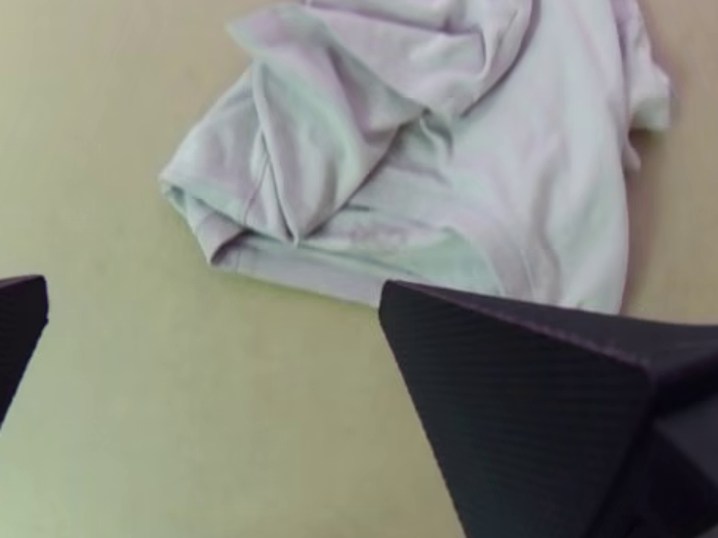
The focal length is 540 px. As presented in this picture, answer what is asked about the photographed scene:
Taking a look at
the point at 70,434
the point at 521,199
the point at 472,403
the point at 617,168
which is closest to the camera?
the point at 472,403

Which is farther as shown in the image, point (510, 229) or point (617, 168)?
point (510, 229)

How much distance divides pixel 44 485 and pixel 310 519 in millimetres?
212

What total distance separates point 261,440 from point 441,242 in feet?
0.547

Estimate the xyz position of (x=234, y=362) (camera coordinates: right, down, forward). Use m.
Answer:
(-0.077, 0.061, 0.340)

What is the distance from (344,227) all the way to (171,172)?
11.6 centimetres

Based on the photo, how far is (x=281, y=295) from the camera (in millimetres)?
337

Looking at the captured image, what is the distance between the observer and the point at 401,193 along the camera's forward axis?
32.7cm

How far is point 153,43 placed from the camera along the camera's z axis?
0.350 m

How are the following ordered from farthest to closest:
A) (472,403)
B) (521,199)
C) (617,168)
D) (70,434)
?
(70,434), (521,199), (617,168), (472,403)

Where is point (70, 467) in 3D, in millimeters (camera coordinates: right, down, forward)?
(-206, 164, 355)

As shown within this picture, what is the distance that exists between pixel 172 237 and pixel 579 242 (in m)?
0.256

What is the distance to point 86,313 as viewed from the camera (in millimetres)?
354

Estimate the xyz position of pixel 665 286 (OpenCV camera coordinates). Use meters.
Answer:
(0.197, 0.021, 0.307)

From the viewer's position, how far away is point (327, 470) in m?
0.331

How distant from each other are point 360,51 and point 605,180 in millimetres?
160

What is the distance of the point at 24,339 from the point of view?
0.088m

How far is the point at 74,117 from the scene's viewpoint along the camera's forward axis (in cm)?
35.9

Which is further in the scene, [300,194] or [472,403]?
[300,194]

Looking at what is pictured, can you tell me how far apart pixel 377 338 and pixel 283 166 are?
0.121 meters

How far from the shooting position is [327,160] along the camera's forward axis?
1.076ft

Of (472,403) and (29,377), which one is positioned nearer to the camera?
(472,403)

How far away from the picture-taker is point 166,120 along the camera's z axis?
1.144 feet
